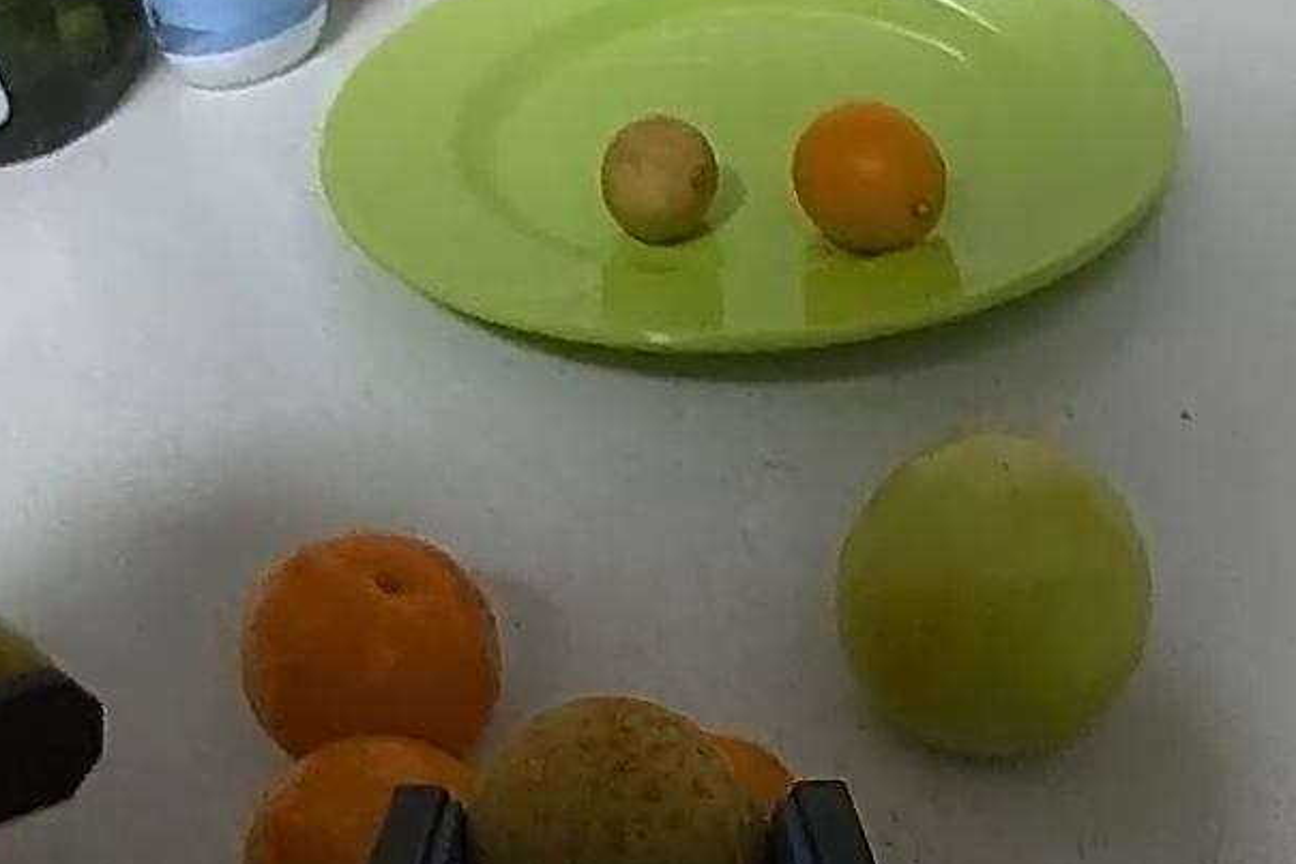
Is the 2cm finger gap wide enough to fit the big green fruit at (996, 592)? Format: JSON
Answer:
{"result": false}
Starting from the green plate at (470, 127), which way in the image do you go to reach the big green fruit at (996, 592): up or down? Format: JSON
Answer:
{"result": "down"}
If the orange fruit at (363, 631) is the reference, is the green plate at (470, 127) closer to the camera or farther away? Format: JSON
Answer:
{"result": "farther"}
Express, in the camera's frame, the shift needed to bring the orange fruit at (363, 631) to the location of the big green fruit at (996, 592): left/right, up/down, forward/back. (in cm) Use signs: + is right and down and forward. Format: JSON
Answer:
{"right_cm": 9, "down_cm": -1, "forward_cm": -1}
